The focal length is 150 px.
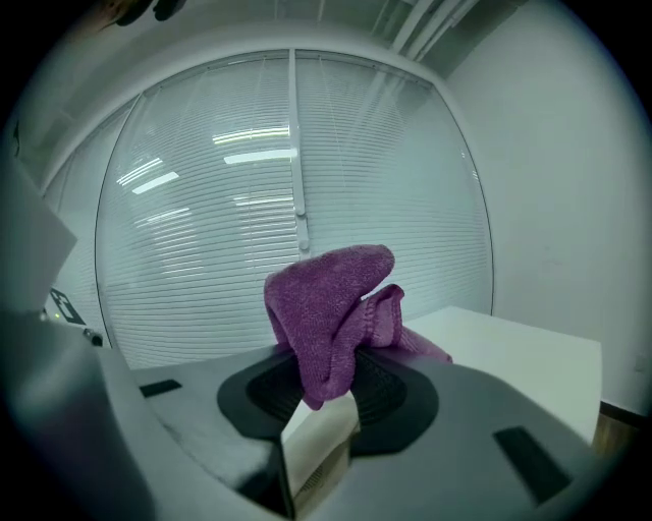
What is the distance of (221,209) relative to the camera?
0.452m

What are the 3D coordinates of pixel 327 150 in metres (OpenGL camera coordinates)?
(0.004, 0.433, -0.525)

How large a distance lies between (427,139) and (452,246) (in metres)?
0.585

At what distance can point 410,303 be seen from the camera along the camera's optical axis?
22.54 inches

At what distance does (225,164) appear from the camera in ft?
1.480

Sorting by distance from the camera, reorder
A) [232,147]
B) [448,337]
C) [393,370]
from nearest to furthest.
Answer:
[393,370], [448,337], [232,147]

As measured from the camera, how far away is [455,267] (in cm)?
61.9

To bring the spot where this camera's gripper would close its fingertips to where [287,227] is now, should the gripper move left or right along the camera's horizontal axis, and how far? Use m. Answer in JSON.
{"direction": "left", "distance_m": 0.123}

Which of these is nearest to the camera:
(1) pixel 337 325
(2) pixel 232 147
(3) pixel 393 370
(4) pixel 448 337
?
(3) pixel 393 370

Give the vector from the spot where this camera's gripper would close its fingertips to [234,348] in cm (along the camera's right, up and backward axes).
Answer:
(-31.7, -25.8, -34.5)

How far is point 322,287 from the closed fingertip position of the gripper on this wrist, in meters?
0.040

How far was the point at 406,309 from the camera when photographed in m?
0.569

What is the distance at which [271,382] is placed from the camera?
0.065 metres

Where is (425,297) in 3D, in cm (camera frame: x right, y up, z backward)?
(42.4, -15.9, -58.6)

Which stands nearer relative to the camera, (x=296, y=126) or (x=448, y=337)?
(x=448, y=337)

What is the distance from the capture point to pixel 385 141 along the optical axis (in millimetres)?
566

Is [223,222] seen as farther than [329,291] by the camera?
Yes

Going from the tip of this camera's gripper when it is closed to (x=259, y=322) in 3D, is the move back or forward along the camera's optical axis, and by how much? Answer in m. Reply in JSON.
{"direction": "forward", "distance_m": 0.367}

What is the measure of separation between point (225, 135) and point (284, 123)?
0.802ft

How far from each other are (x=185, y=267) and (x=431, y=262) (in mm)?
959

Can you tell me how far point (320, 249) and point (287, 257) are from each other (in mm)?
112

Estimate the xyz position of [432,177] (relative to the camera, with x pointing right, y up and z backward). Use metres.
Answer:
(0.511, 0.402, -0.602)

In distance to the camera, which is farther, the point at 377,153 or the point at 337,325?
the point at 377,153

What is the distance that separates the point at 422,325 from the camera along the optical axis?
19.71 inches

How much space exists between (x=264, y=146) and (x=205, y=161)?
0.780 feet

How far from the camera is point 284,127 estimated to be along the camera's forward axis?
1.612 ft

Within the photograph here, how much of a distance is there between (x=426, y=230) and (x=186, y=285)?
3.138ft
